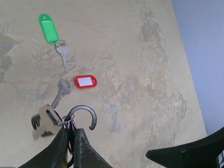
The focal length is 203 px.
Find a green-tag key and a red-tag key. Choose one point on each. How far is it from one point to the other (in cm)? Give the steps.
Green-tag key: pixel (51, 30), depth ~ 31.3 cm
Red-tag key: pixel (75, 83), depth ~ 33.1 cm
Gap in the image plane ~ 8.8 cm
Depth gap = 33.1 - 31.3 = 1.8 cm
Straight-line distance = sqrt(gap in the image plane**2 + depth gap**2) = sqrt(8.8**2 + 1.8**2) = 9.0 cm
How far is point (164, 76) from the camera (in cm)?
50.0
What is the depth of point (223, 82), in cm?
56.0
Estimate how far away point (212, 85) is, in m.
0.582
